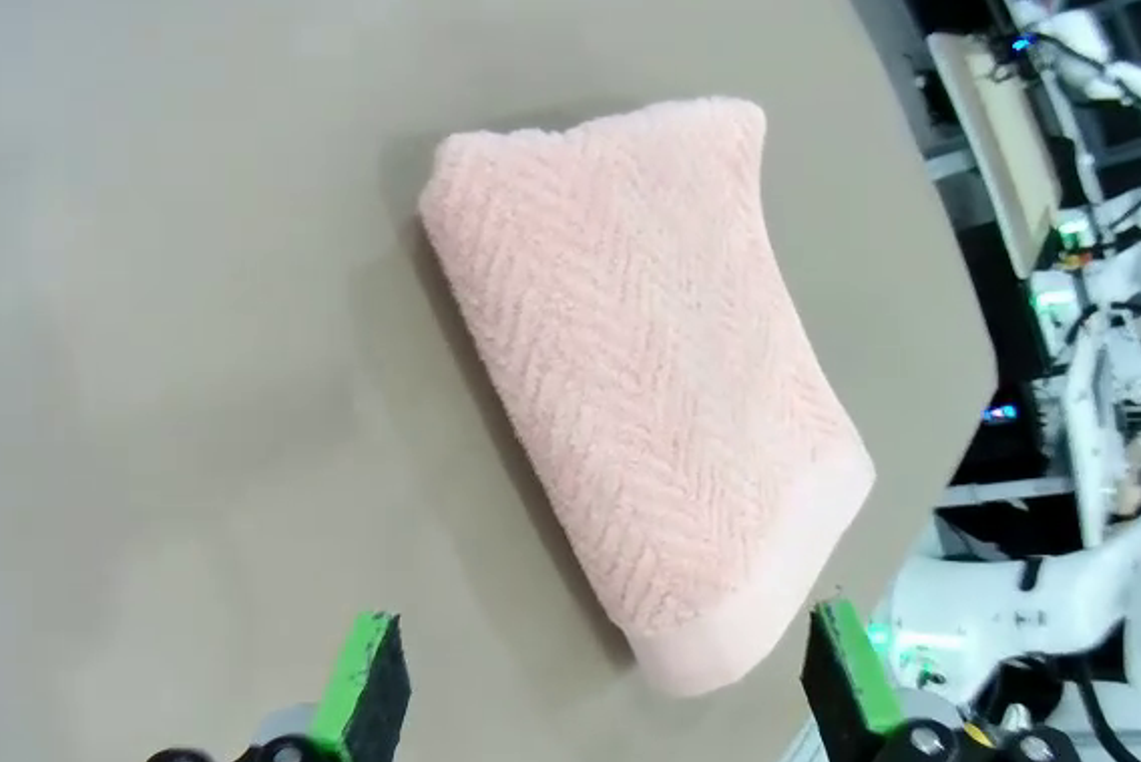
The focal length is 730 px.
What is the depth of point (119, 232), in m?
0.213
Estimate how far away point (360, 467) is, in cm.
26.8
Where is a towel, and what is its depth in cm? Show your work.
Pixel: (639, 383)
Endpoints: (579, 125), (749, 670)
Span in the image = sqrt((749 - 579)**2 + (670 - 125)**2) = 571 px
Real span ~ 24.7 cm
Distance from the camera = focal length * real span / span in the image = 730 * 24.7 / 571 = 31.6 cm
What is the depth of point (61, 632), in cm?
18.1
